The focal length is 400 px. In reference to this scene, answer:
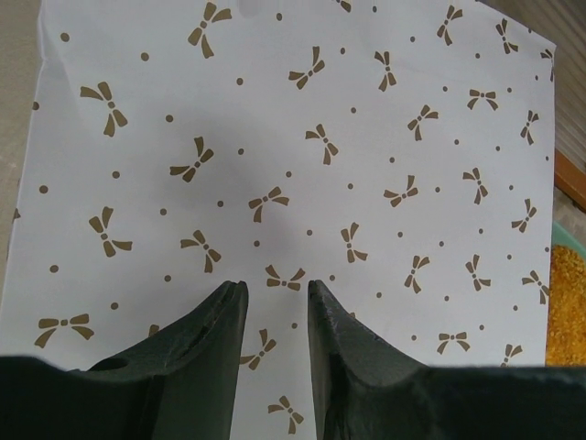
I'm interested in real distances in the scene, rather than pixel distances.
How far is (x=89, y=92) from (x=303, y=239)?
0.320 ft

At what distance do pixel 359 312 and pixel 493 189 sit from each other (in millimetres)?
92

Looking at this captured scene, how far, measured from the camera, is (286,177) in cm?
16.7

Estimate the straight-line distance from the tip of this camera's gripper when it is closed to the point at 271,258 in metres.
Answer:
0.022

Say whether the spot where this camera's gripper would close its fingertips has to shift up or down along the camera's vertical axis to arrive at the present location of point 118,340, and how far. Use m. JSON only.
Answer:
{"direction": "down", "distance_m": 0.019}

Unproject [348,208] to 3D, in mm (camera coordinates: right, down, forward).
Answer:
(25, -5, 177)

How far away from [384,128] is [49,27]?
13.2 cm

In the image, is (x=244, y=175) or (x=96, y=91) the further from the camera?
(x=244, y=175)

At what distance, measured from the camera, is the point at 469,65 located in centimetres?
19.0

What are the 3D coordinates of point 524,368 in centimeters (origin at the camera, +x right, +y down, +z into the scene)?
(2.0, 1.3, 3.3)

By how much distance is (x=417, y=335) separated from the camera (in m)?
0.186

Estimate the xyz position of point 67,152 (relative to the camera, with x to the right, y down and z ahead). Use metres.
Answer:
(-0.075, -0.022, 0.130)

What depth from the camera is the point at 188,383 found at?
0.220ft

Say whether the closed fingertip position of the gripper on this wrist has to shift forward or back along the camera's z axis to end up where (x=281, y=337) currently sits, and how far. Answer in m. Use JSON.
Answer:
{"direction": "forward", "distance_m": 0.022}

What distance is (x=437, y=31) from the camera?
0.184 metres

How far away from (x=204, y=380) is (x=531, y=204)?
0.191 meters

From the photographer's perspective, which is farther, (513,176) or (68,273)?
(513,176)

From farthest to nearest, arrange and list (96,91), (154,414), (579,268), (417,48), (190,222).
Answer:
1. (579,268)
2. (417,48)
3. (190,222)
4. (96,91)
5. (154,414)

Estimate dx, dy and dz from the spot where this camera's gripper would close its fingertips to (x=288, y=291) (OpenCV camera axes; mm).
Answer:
(5, 6, 22)

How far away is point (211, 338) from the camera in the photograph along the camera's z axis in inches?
3.46

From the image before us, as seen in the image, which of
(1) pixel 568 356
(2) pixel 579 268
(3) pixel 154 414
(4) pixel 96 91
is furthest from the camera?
(2) pixel 579 268

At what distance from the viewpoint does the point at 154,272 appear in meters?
0.149

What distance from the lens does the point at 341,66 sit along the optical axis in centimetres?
16.7

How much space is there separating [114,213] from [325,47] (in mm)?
105

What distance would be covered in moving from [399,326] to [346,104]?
10.4 centimetres

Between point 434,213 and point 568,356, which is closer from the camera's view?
point 434,213

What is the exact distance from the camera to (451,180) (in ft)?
0.623
